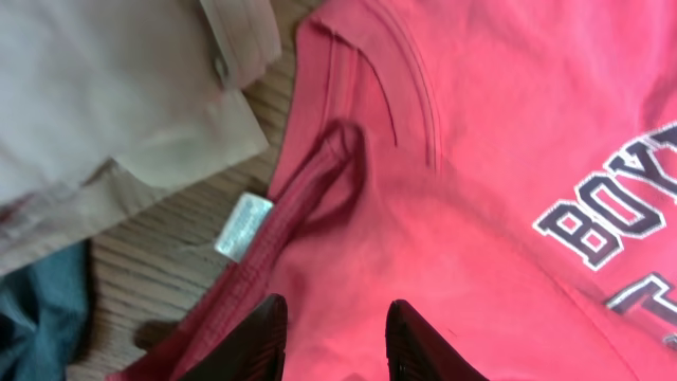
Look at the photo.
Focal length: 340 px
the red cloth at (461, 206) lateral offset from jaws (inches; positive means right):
2.3
